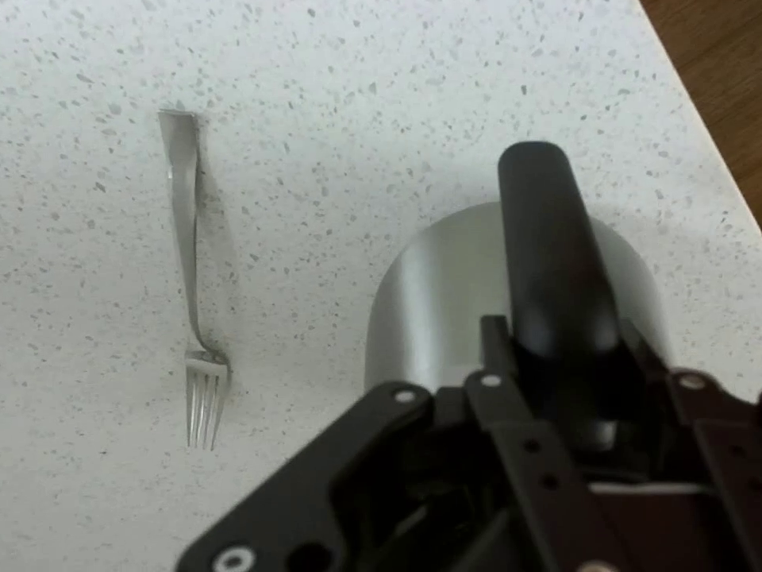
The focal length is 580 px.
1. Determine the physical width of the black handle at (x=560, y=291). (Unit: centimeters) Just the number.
2.5
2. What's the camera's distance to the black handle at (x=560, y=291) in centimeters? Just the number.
14.7
